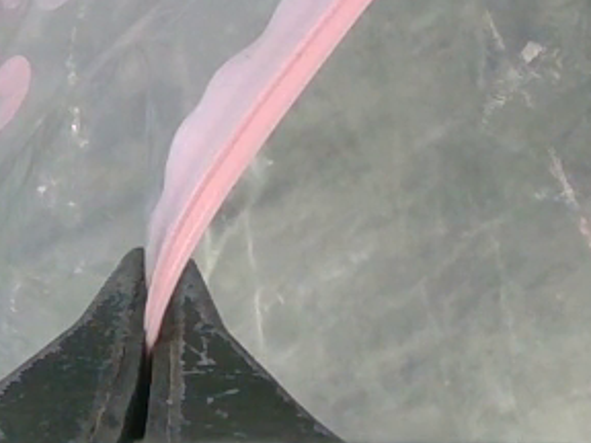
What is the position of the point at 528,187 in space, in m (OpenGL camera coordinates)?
(0.087, 0.013, -0.348)

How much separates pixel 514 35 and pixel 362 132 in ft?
0.229

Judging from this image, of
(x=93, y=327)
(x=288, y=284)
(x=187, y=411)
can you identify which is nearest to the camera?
(x=187, y=411)

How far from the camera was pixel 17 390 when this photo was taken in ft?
0.282

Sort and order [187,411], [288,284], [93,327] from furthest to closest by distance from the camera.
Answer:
[288,284] > [93,327] > [187,411]

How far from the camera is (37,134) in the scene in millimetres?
399

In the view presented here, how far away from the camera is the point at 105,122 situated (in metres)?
0.388

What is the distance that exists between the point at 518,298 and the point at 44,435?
297 millimetres

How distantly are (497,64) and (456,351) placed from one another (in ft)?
0.372

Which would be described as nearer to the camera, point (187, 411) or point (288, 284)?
point (187, 411)

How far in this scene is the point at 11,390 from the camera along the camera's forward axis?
0.086m

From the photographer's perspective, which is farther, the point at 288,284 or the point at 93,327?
the point at 288,284

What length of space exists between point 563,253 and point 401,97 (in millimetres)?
86

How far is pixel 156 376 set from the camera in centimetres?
9.4

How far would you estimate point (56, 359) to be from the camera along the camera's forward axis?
95 mm

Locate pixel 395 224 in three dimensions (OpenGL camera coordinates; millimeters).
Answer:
(39, -1, -367)

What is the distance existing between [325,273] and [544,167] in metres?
0.098

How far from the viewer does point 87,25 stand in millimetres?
397

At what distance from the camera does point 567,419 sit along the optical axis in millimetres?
350

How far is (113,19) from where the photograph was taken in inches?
15.43

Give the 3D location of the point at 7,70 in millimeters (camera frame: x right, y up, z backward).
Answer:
(-139, 73, -412)

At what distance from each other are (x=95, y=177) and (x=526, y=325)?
0.188 metres
